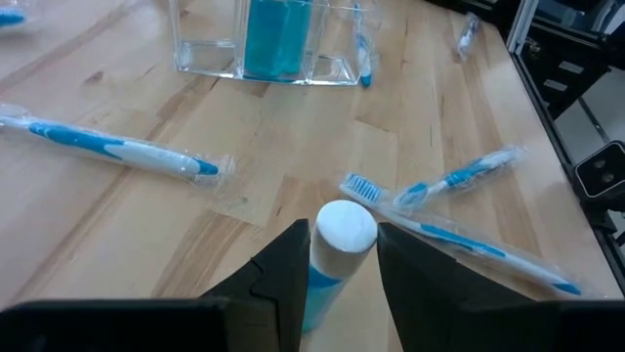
planar fingertip move to the white cap near (344,227): Left by 0 millimetres; up by 3 millimetres.
the white cap near (344,227) distance from lens: 108 millimetres.
